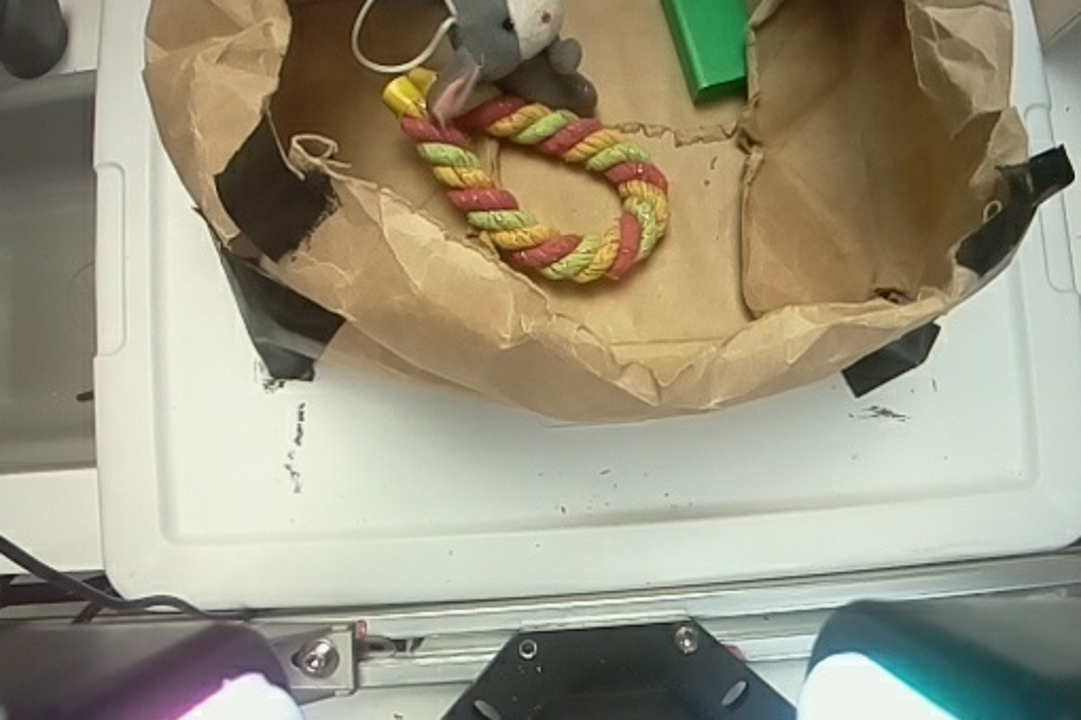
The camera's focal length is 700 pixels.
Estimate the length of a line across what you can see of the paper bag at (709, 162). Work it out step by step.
True span ≈ 22.1 cm
Endpoints: (174, 162), (1022, 162)
Span in pixels = 1022 - 174 = 848 px
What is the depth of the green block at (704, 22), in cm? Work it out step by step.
True span ≈ 3.1 cm
Endpoints: (672, 32), (747, 10)
Span in pixels = √((747 - 672)² + (32 - 10)²) = 78 px
Depth = focal length · true span / span in pixels = 700 · 3.1 / 78 = 27.8 cm
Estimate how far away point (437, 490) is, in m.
0.28
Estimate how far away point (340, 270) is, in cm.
17.3
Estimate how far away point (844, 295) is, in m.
0.27
